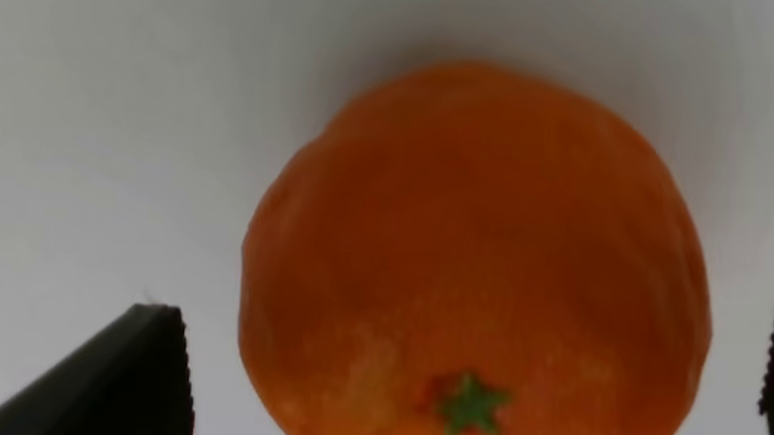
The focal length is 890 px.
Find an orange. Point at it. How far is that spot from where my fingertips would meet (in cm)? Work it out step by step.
Where the fingertips would meet: at (474, 331), depth ~ 12.4 cm
Orange: at (473, 254), depth ~ 12.5 cm
Forward = object depth - fingertip depth = 12.5 - 12.4 = 0.1 cm
Right of the fingertips ~ 0.0 cm
Down from the fingertips ~ -1.0 cm
Straight-line distance = sqrt(forward**2 + right**2 + down**2) = sqrt(0.1**2 + 0.0**2 + (-1.0)**2) = 1.0 cm
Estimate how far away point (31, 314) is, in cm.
19.3
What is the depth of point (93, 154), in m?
0.179
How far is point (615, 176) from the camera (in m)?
0.136
